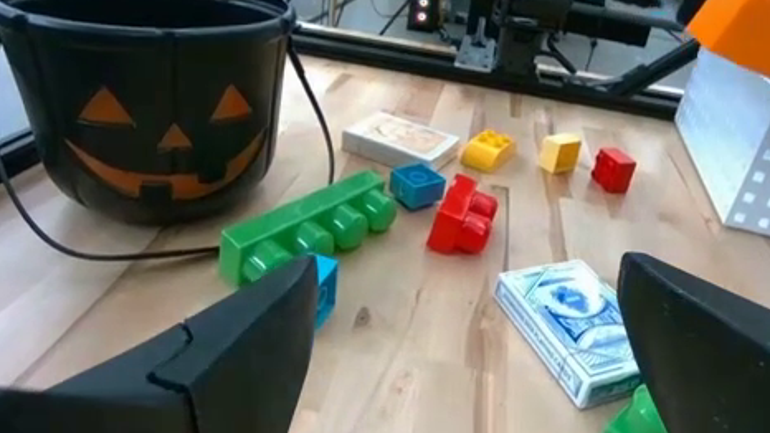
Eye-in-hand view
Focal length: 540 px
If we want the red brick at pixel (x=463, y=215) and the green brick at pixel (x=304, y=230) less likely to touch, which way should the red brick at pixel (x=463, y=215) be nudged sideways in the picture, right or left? right
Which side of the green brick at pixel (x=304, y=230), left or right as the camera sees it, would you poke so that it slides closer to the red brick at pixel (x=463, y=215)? left
